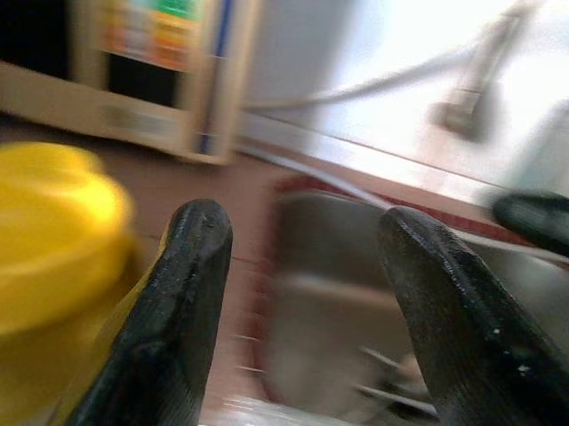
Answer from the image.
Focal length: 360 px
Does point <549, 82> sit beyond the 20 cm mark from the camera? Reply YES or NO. YES.
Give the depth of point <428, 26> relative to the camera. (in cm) Approx. 43.0 cm.
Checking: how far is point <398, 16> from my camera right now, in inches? Approx. 16.8 in.
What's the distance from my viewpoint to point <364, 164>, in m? Approx. 0.516 m.
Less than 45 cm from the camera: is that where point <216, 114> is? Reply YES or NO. YES.
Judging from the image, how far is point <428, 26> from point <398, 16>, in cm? Approx. 3.8 cm.
